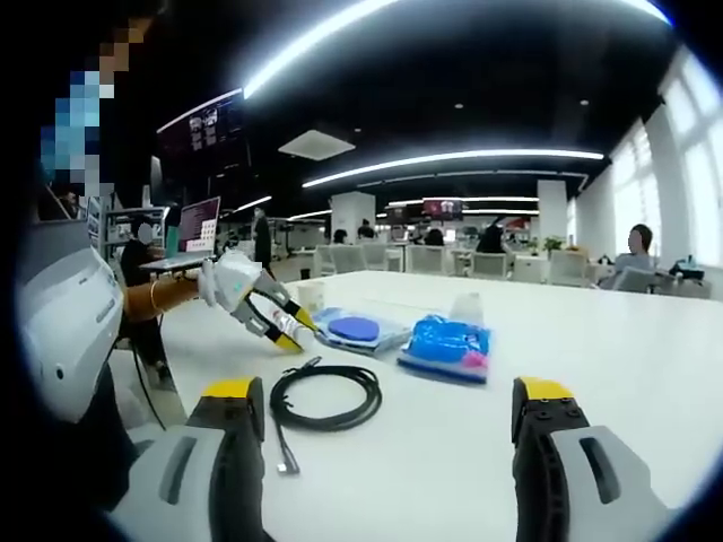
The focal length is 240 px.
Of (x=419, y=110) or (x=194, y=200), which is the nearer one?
(x=194, y=200)

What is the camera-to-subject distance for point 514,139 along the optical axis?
3432mm

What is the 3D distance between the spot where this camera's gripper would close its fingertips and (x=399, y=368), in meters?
0.22

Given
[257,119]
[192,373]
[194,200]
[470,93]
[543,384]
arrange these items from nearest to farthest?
1. [543,384]
2. [192,373]
3. [194,200]
4. [470,93]
5. [257,119]

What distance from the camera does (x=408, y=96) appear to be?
8.910 feet

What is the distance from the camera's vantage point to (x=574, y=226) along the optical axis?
3.95 meters

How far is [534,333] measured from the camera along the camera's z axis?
0.41 m

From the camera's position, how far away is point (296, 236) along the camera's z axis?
5.29 meters

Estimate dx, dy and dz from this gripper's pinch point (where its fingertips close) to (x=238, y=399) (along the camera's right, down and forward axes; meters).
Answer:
(-0.072, -0.003, -0.050)

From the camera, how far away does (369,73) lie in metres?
2.22

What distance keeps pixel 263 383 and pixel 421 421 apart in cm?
20.8

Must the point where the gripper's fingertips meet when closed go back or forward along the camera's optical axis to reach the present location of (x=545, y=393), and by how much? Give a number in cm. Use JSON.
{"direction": "back", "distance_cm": 5.1}

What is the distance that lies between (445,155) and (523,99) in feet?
6.79

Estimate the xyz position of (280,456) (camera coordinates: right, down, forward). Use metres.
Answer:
(-0.091, 0.162, 0.152)

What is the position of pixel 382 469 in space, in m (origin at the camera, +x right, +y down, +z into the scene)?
(-0.001, 0.162, 0.151)

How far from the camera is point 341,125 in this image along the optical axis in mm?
3523

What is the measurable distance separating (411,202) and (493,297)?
4762 millimetres

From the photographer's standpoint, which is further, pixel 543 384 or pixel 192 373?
pixel 192 373

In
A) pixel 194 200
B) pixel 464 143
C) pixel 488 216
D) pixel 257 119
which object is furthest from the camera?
pixel 488 216

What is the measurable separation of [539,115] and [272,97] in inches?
157.59

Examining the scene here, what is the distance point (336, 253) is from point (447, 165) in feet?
12.60

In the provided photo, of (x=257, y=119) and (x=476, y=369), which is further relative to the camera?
(x=257, y=119)

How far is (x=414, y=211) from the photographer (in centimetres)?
525.3

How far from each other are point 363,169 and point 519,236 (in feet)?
12.48

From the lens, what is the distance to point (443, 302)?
0.70 metres

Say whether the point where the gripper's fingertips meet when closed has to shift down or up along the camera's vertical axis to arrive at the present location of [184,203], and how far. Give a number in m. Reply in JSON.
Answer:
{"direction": "up", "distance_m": 0.429}

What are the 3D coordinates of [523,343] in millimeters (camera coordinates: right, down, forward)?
(262, 129, 378)
